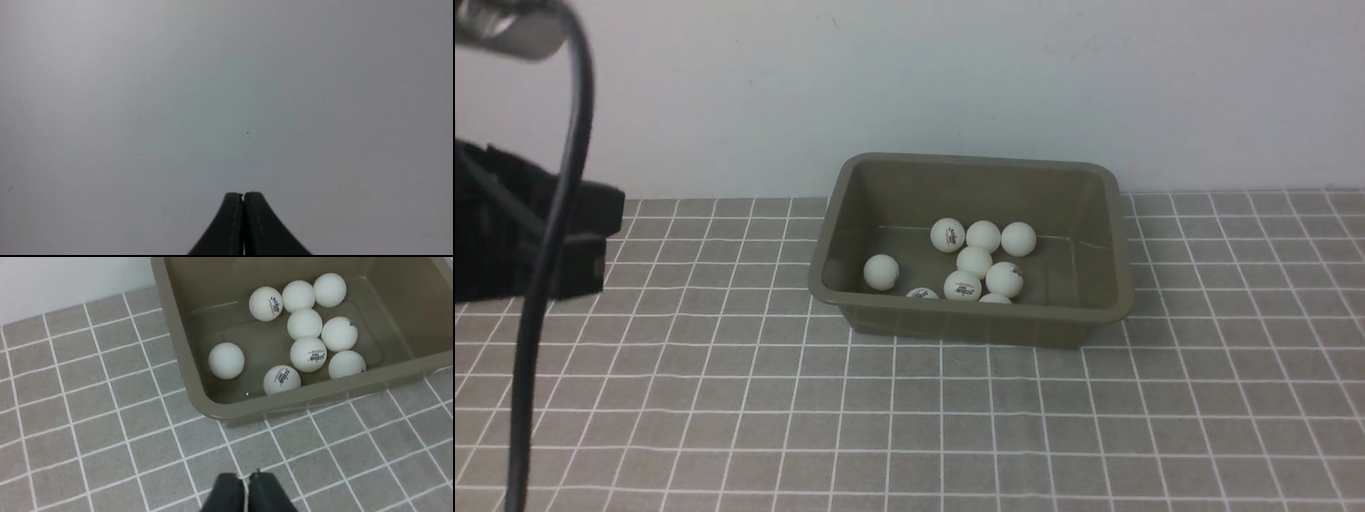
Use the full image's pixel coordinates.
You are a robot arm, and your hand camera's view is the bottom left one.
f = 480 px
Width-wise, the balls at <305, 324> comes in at 3.9 cm.
